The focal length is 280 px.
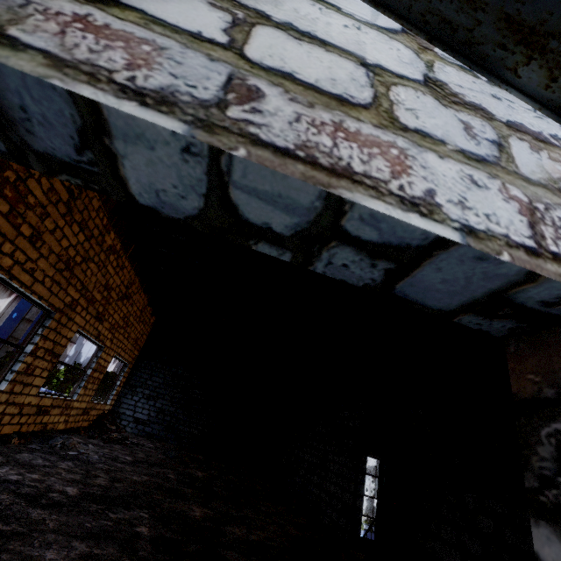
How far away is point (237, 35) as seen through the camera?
2.41ft

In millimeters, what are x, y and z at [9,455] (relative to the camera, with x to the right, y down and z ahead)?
(-5882, 3792, 6082)

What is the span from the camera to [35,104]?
57cm

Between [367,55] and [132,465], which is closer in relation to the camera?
[367,55]

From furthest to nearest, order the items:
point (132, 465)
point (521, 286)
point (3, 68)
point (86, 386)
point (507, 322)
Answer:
point (86, 386), point (132, 465), point (507, 322), point (521, 286), point (3, 68)

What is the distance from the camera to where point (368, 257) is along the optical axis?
72 cm

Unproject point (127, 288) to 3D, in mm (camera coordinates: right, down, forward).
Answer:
(-6608, 360, 12117)

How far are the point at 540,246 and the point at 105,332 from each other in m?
13.5

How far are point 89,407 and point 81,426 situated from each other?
0.82 meters

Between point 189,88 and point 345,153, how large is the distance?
0.37 m

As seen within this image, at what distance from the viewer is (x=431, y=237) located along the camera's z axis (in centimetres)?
61

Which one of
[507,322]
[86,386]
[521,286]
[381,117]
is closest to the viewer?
[521,286]

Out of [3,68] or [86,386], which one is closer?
[3,68]

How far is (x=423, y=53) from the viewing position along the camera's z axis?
38.2 inches

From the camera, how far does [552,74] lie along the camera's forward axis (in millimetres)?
921

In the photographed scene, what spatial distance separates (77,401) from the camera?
11.2 metres

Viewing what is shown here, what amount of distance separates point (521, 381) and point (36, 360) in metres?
10.5

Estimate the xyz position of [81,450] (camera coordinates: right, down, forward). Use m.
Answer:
(-5.68, 4.83, 7.98)

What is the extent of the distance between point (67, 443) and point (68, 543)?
576 cm

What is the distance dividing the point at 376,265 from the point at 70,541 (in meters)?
5.25

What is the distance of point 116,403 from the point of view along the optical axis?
51.1 feet

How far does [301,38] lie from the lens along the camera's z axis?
0.81m
